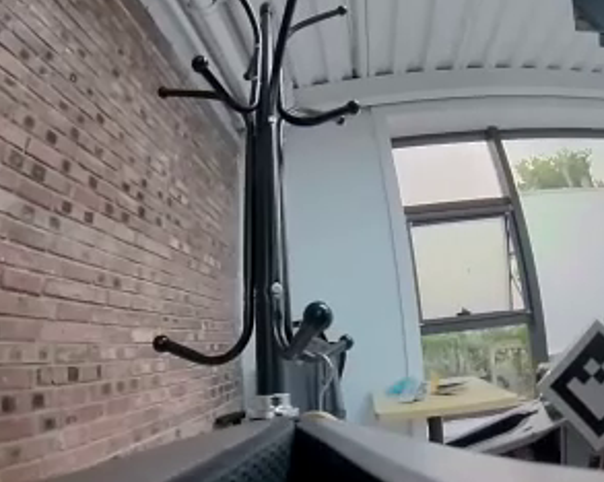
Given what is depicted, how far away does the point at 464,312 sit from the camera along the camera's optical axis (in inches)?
82.38

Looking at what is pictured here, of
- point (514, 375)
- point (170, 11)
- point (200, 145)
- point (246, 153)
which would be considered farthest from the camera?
point (514, 375)

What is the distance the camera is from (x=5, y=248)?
55.5 cm

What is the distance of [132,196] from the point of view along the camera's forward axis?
3.531 feet

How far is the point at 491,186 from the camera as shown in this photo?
2334 mm

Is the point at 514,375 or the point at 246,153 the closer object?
the point at 246,153

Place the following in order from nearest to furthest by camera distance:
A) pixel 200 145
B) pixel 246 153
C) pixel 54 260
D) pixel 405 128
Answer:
1. pixel 246 153
2. pixel 54 260
3. pixel 200 145
4. pixel 405 128

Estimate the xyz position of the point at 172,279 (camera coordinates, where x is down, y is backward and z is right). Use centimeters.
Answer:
(16.1, -128.2, -56.7)

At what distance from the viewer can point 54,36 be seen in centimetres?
70.7

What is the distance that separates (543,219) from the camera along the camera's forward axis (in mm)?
2178

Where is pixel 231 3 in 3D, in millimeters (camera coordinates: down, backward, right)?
(-1136, -1279, -320)

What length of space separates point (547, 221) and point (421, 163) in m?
1.145

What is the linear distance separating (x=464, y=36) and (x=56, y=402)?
291.4cm

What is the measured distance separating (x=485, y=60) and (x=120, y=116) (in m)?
2.571

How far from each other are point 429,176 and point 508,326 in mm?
1326

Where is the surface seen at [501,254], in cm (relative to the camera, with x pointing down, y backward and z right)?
(7.8, -217.1, 154.5)

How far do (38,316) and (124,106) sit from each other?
83.2cm

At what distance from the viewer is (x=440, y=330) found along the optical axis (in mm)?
2087

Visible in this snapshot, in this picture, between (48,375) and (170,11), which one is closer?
(48,375)

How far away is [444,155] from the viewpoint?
2481 millimetres

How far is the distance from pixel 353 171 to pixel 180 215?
129.7 centimetres

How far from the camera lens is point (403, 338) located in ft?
5.969

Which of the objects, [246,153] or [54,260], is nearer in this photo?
[246,153]
